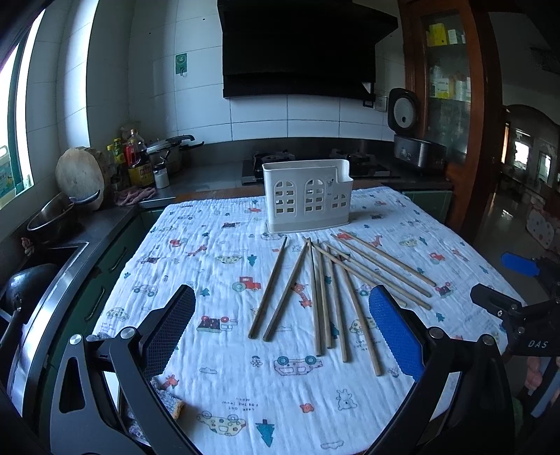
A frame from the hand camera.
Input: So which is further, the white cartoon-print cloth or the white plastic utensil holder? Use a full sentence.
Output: Between the white plastic utensil holder and the white cartoon-print cloth, the one that lies farther from the camera is the white plastic utensil holder.
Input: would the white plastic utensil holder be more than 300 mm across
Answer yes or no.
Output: No
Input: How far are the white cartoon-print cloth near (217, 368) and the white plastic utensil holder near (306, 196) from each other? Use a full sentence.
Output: A string stretched from the white cartoon-print cloth to the white plastic utensil holder would measure 350 mm.
